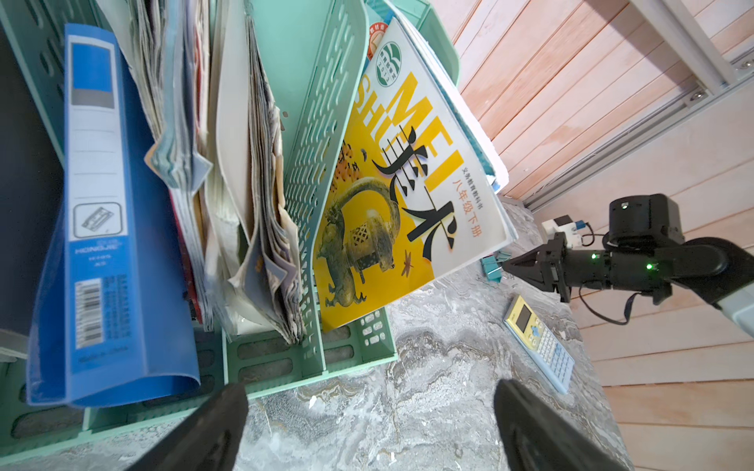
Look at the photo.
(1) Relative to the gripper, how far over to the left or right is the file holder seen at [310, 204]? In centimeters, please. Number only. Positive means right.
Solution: -6.3
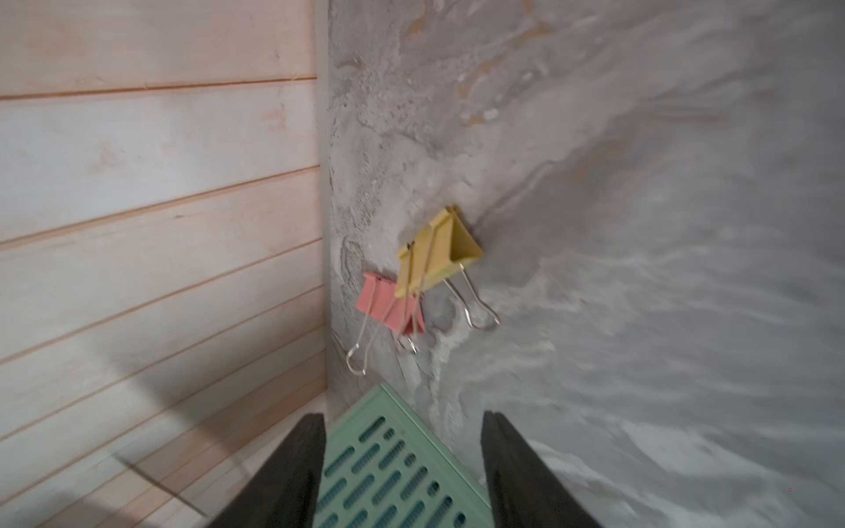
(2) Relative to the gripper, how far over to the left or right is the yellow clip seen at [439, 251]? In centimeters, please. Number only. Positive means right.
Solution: 1.4
